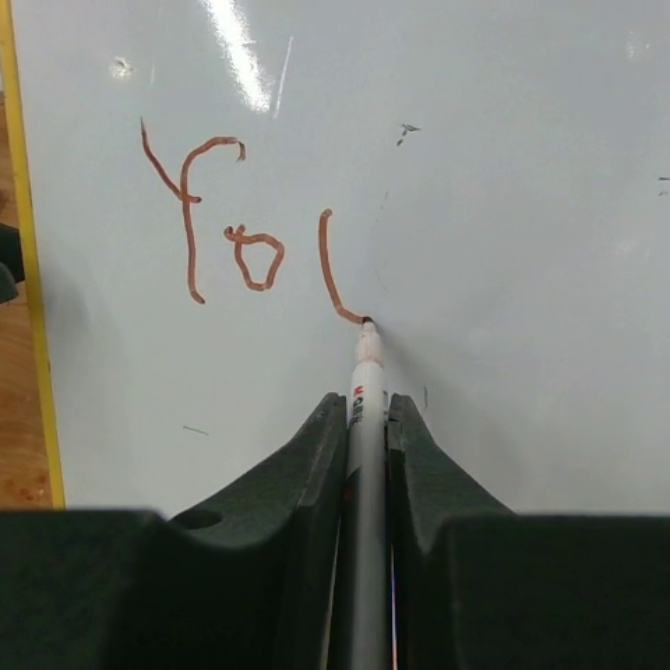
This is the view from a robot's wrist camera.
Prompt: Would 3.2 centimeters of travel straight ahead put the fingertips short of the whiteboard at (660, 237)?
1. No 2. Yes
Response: 2

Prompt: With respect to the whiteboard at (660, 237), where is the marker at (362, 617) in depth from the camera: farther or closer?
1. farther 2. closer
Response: 2

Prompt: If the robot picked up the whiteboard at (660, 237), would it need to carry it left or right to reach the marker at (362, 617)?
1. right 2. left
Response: 2

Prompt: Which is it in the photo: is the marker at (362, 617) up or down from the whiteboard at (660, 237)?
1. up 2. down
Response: 2

